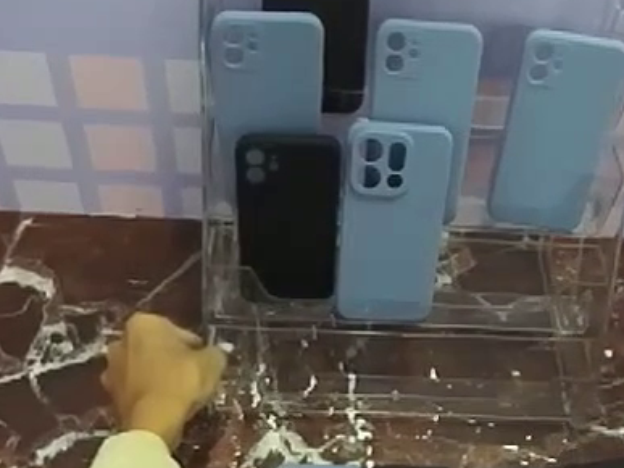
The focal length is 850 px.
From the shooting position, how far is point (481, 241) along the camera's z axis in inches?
33.22

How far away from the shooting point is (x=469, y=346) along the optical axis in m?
0.75

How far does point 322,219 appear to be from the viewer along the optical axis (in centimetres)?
63.6

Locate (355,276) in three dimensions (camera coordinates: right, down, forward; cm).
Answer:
(3.4, 3.4, 65.7)

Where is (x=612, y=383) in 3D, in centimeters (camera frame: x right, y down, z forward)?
(26.8, 13.2, 72.7)

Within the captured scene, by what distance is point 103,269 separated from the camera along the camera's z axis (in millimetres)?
810

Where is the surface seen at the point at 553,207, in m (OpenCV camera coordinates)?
(0.185, -0.020, 0.640)

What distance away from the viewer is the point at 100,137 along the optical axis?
79.2 cm

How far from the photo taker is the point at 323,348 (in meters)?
0.75

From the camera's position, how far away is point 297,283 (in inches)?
26.15

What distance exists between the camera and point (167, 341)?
57.2cm

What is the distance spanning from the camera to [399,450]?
26.58 inches
